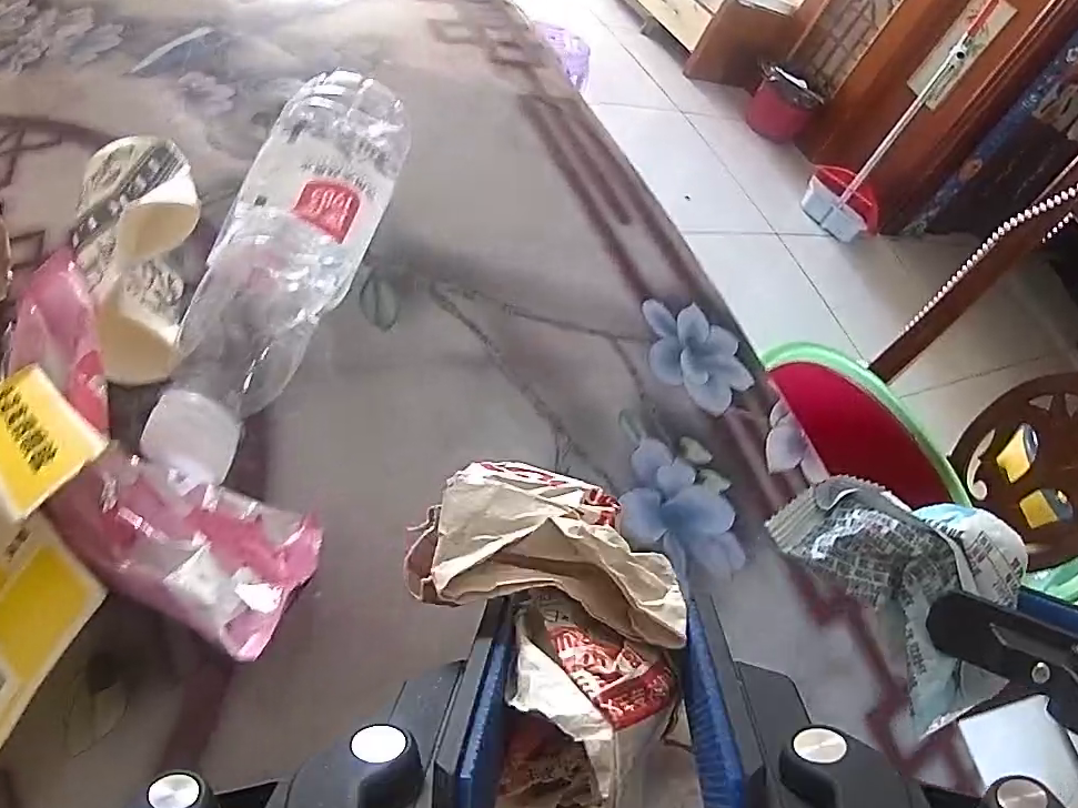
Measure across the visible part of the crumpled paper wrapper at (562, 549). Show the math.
Physical size ≈ 4.2 cm
Edge pixels: (432, 521), (676, 574)
Size in the image = √((676 - 432)² + (574 - 521)²) = 250 px
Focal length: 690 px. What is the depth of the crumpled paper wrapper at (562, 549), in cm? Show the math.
Distance from the camera = focal length × physical size / size in the image = 690 × 4.2 / 250 = 11.6 cm
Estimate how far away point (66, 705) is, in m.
0.148
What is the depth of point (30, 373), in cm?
14.0
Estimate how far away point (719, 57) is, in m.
2.211
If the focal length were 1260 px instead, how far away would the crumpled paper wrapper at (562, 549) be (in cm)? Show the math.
Distance from the camera = focal length × physical size / size in the image = 1260 × 4.2 / 250 = 21.2 cm
